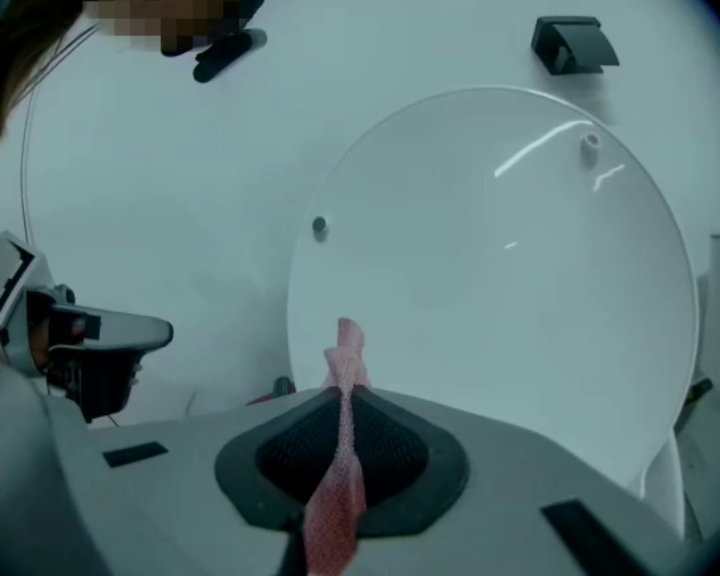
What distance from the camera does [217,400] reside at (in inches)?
19.55

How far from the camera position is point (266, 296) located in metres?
0.77

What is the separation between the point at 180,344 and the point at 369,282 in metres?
0.62

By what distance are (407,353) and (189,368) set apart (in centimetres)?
64.0

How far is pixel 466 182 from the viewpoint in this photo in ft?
0.44

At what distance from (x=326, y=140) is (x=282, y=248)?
1.179 ft

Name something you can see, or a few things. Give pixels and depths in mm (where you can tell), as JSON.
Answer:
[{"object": "lid", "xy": [505, 282], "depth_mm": 130}, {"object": "cloth", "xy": [339, 481]}]

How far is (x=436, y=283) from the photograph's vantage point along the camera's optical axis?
0.15m

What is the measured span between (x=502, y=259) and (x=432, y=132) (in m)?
0.12

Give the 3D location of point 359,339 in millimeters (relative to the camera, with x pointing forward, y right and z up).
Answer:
(132, 0, -34)

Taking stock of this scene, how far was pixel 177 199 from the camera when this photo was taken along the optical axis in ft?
1.52

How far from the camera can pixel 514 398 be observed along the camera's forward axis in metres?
0.12

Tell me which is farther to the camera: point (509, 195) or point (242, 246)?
point (242, 246)

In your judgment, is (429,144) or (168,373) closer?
(429,144)

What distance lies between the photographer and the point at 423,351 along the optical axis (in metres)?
0.16

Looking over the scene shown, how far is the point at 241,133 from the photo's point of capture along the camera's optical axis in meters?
0.57

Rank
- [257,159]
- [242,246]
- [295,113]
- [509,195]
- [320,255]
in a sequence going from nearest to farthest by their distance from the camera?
1. [509,195]
2. [320,255]
3. [295,113]
4. [257,159]
5. [242,246]

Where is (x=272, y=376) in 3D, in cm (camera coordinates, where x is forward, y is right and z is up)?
(70.3, -33.4, -34.4)
